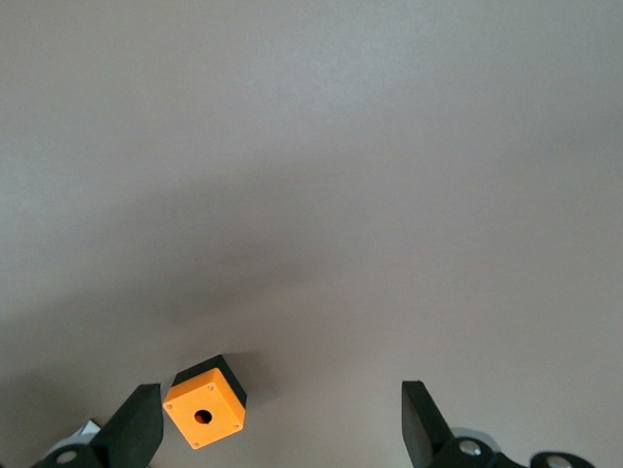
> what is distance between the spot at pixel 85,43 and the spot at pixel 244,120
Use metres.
About 0.185 metres, straight-line.
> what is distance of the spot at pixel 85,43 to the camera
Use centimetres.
Roughly 43.5 centimetres from the viewpoint.
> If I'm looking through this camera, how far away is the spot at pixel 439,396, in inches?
22.8 inches from the camera.
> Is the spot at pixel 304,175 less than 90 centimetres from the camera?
Yes.
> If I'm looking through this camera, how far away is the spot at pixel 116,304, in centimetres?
51.7 centimetres, roughly.
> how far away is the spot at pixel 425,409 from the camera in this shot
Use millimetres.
Looks like 125 millimetres.
